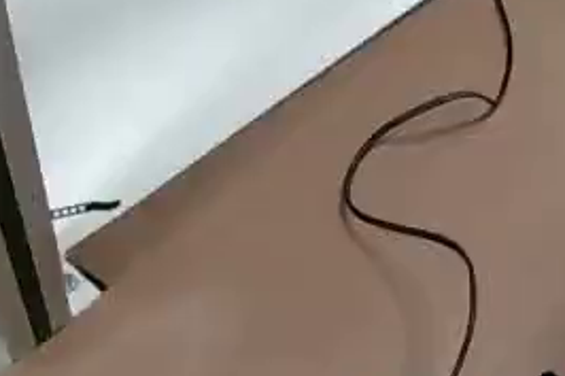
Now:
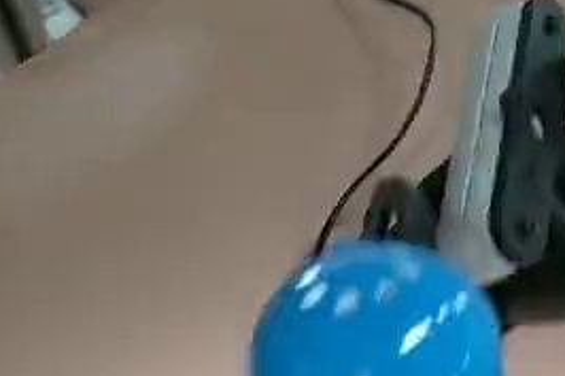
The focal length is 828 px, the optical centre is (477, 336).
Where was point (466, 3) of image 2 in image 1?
[481, 225]
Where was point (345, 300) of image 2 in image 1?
moved
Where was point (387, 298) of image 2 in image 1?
moved
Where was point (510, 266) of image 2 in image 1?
out of view
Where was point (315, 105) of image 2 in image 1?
[350, 347]
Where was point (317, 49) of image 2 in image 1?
[344, 290]
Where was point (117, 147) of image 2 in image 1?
out of view
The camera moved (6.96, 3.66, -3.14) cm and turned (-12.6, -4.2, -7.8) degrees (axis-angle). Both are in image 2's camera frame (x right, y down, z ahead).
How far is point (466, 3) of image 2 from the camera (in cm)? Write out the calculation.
Same point in image 1: (481, 225)
Lens distortion: small
Without the rotation = (481, 225) rotated by (12.6, 4.2, 7.8) degrees = (573, 36)
Shift in x = 573 - 466 = 107 px
Pixels from centre = 573 - 477 = 96 px
Depth = (focal length × move right - pixels from centre × move ahead) / shift = (828 × 6.96 - 96 × (-3.14)) / 107 = (5762.88 - (-301.44)) / 107 = 6064.32 / 107 = 56.7 cm
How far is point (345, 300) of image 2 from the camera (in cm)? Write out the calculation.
Same point in image 1: it moved, so can't triangulate
Estimated depth ≈ 13.1 cm
